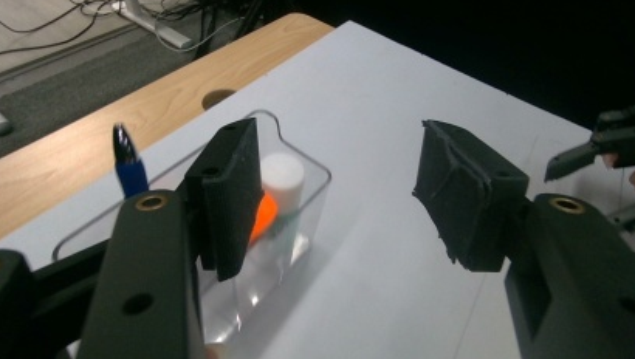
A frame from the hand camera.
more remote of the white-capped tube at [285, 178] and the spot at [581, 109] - the spot at [581, 109]
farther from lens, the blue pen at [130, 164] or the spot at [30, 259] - the spot at [30, 259]
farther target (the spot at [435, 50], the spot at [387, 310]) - the spot at [435, 50]
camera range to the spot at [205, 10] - 174.1 centimetres
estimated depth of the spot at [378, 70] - 43.7 centimetres
